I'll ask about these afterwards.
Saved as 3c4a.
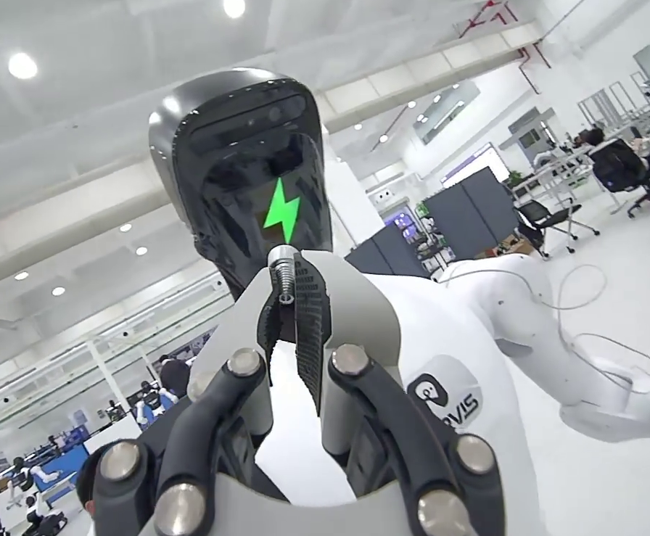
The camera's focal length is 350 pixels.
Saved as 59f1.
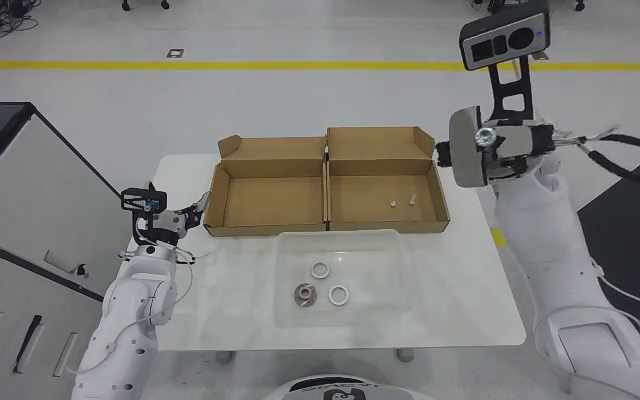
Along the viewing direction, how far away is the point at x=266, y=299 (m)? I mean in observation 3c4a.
0.1m
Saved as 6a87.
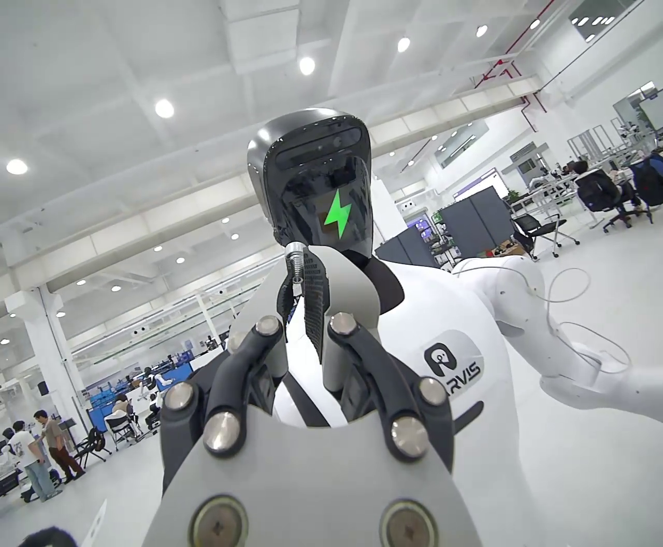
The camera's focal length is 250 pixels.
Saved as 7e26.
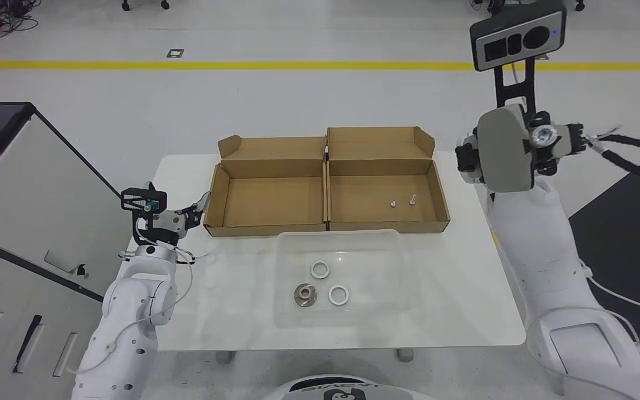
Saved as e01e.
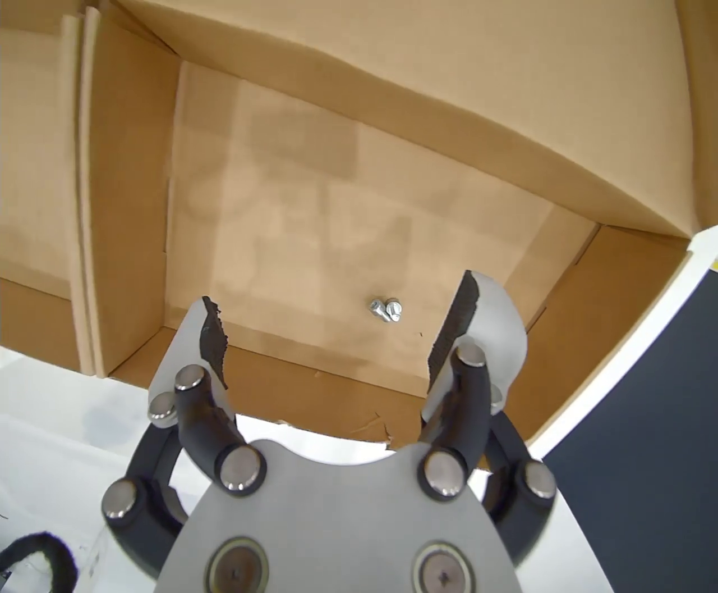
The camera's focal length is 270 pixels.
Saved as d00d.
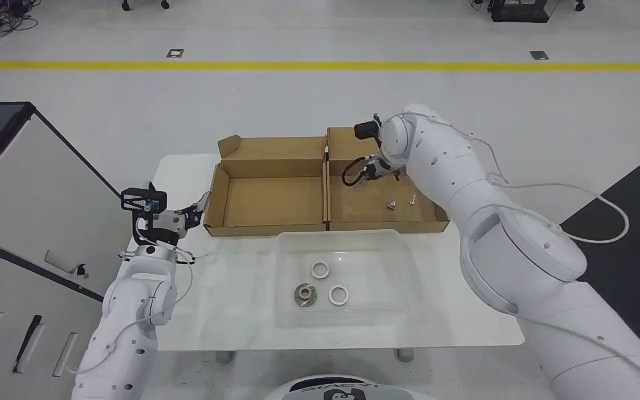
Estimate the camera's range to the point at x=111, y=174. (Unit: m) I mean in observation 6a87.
3.9m
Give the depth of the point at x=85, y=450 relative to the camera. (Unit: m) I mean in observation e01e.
0.3m
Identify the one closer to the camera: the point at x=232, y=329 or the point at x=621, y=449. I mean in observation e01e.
the point at x=232, y=329
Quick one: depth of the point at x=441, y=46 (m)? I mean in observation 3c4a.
6.5m
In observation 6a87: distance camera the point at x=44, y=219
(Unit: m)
3.9m
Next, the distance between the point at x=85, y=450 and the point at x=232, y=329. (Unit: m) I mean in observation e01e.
0.3m
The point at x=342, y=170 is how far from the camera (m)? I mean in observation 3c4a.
5.3m
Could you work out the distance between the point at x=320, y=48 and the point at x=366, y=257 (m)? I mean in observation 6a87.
4.5m
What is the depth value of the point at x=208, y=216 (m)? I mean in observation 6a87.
4.9m
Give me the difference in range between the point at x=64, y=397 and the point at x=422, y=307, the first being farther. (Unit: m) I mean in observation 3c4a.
5.1m
